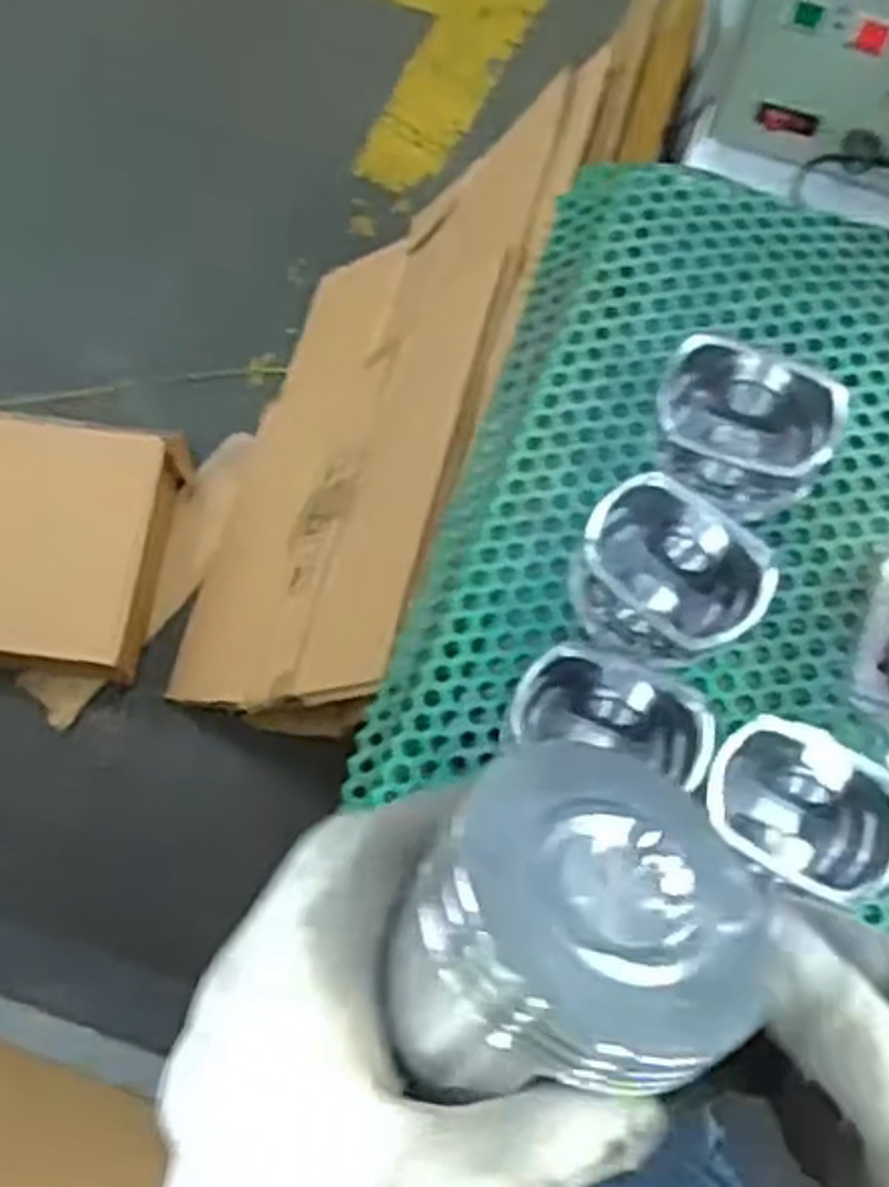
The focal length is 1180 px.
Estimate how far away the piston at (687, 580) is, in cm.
49.1
